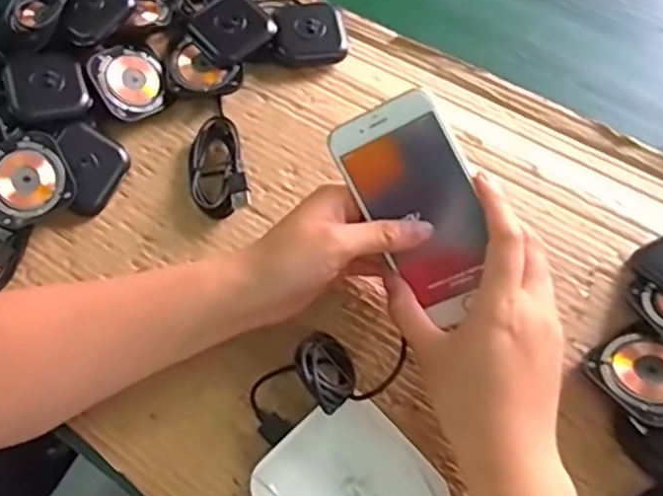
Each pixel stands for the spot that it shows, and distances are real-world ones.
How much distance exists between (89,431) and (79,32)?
11.31 inches

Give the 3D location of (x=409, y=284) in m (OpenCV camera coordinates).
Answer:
(0.045, 0.021, 0.420)

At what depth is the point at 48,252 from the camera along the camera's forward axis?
0.458m

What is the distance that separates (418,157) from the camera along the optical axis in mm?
400

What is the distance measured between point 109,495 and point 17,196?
26.6 cm

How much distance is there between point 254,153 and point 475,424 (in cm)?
23.9

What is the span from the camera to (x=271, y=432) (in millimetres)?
416

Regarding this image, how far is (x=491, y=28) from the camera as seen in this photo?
582 millimetres

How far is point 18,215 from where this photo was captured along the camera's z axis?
17.08 inches

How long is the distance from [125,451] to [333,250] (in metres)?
0.183

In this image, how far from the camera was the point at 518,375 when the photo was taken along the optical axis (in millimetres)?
368

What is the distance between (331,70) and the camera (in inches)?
20.62

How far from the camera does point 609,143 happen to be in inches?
20.56

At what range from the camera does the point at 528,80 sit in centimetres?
55.9

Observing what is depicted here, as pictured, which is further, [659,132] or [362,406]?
[659,132]

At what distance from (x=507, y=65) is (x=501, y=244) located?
24.6cm

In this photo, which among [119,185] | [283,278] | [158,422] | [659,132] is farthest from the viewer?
[659,132]

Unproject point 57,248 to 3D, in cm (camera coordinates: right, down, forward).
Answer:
(-19.7, 0.0, 46.0)

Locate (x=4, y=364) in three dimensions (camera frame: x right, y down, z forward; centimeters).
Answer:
(-19.5, 7.0, 38.2)

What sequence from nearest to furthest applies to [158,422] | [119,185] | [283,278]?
[283,278] → [158,422] → [119,185]

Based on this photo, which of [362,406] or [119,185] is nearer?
[362,406]

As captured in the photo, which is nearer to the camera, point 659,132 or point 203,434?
point 203,434

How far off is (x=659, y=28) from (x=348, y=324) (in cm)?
37.5
